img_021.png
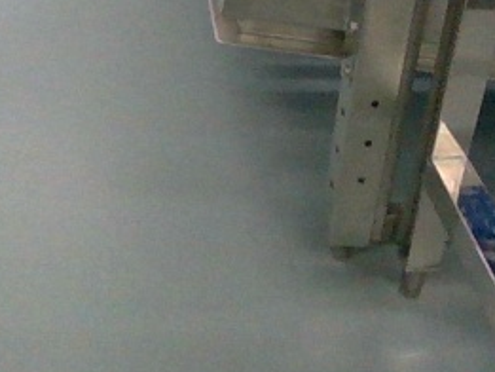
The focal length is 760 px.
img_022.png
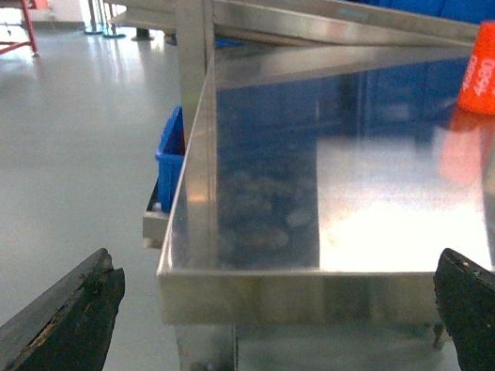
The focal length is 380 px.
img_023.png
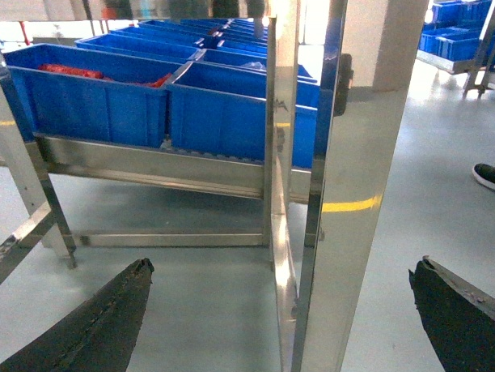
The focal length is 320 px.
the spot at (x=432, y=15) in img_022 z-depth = 73.1 centimetres.
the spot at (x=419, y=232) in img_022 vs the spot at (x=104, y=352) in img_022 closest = The spot at (x=104, y=352) in img_022.
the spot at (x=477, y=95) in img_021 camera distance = 75.2 centimetres.
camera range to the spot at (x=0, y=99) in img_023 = 66.5 centimetres.
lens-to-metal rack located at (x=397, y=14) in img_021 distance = 74.4 centimetres.
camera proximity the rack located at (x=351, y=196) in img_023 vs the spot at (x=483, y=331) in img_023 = The spot at (x=483, y=331) in img_023.
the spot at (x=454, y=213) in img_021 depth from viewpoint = 73.9 centimetres.
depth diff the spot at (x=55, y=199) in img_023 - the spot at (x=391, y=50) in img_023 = 64.9 centimetres.
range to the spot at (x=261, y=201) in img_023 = 120.0 centimetres.
